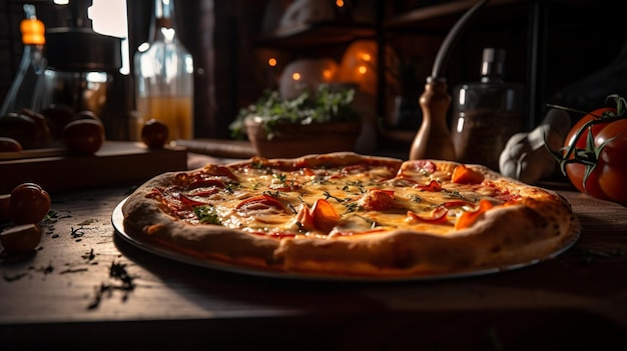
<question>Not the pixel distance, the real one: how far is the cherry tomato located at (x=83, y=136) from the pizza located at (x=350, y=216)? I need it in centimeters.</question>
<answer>33.0</answer>
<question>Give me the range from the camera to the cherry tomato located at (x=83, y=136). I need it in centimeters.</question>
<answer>76.8</answer>
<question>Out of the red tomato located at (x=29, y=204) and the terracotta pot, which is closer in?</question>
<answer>red tomato</answer>
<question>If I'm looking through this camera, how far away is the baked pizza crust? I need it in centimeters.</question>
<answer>47.6</answer>
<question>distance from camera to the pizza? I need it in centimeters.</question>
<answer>56.9</answer>
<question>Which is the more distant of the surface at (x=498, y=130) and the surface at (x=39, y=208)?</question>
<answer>surface at (x=498, y=130)</answer>
